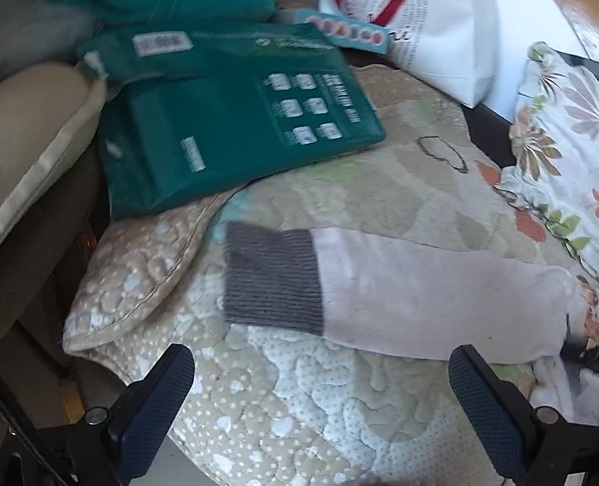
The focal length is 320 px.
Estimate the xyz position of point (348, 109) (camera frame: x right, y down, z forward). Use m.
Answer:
(0.056, -0.161, 0.357)

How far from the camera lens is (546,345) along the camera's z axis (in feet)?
0.846

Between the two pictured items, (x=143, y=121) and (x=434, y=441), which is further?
(x=143, y=121)

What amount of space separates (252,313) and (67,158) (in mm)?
149

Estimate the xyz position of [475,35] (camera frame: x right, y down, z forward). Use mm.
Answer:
(364, -454, 503)

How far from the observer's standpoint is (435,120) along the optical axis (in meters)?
0.640

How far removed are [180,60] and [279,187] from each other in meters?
0.157

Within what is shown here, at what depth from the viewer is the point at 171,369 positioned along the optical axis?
89mm

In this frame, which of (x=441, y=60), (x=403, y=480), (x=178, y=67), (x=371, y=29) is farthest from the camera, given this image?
(x=441, y=60)

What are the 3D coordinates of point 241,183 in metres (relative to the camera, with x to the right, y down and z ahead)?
(-0.048, -0.049, 0.256)

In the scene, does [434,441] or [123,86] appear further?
[123,86]

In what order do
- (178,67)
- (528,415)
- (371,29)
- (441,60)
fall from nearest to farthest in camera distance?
(528,415) < (178,67) < (371,29) < (441,60)

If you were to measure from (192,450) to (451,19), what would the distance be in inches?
30.35

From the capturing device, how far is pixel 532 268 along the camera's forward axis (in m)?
0.366

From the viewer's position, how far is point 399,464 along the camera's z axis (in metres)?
0.155

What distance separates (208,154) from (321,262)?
0.398ft

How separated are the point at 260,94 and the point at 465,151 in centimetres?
46.1

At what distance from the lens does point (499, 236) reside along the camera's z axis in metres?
0.379

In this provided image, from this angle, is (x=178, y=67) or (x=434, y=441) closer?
(x=434, y=441)

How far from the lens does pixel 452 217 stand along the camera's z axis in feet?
1.186

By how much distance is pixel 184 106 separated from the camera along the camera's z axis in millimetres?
239

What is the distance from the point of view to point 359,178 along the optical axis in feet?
1.091

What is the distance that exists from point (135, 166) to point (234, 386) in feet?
0.530
